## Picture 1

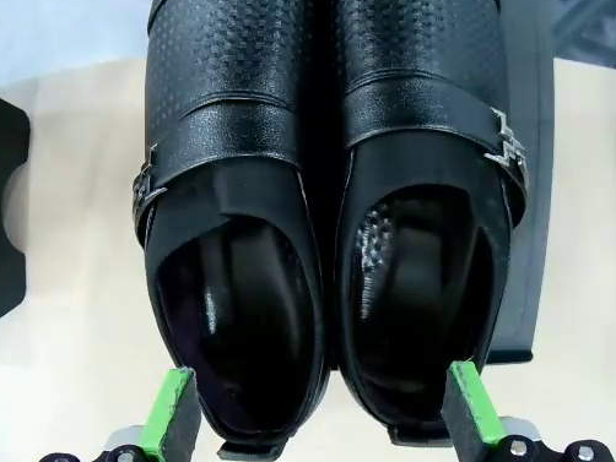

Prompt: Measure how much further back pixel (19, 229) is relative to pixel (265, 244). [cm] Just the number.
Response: 18.5

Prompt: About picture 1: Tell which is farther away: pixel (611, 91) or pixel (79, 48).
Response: pixel (79, 48)

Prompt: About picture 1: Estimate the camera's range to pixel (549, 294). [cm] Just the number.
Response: 30.3

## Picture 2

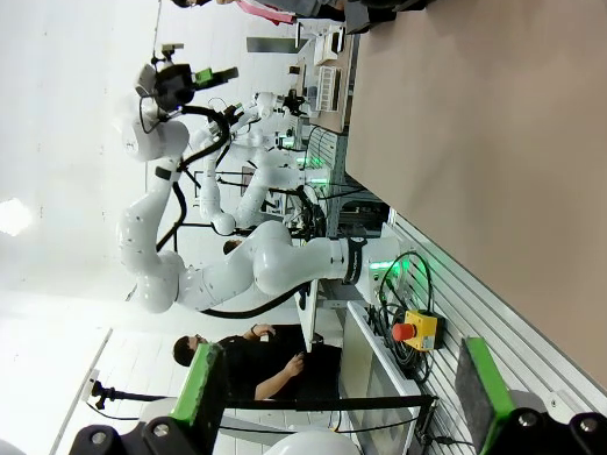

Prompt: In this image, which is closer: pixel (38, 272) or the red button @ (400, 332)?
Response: red button @ (400, 332)

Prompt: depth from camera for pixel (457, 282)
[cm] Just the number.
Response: 80.6

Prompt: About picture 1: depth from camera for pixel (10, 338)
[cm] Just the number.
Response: 33.2

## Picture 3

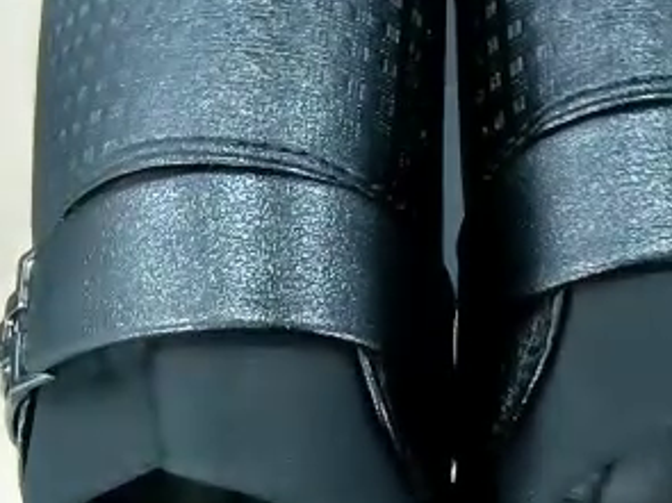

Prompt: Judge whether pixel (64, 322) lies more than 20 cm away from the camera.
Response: no

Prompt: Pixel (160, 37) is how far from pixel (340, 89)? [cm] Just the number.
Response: 2.6

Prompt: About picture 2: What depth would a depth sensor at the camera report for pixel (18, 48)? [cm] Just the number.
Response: 413.3

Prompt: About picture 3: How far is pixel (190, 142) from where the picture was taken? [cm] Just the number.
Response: 10.6

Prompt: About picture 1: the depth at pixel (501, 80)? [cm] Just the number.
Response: 16.6

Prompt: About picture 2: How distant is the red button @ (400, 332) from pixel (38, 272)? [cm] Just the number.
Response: 502.4

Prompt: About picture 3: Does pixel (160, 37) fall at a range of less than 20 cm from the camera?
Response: yes

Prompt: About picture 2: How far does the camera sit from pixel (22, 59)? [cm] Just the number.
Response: 418.4

